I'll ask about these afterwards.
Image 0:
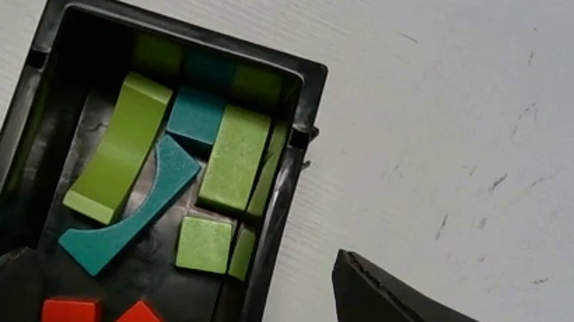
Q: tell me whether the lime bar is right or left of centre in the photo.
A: left
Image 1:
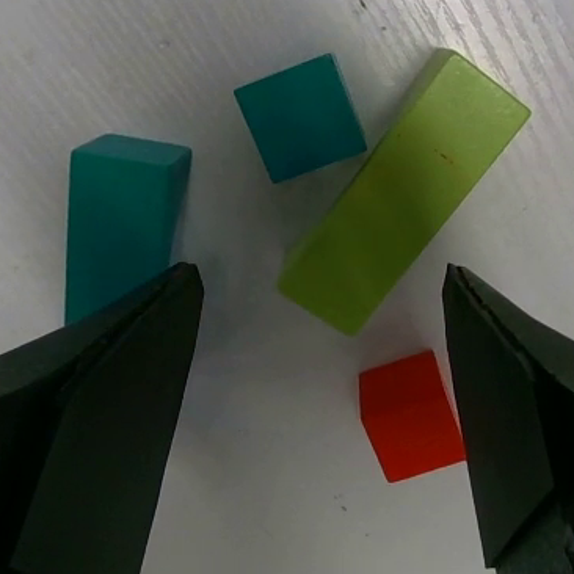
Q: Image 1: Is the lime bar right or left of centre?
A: right
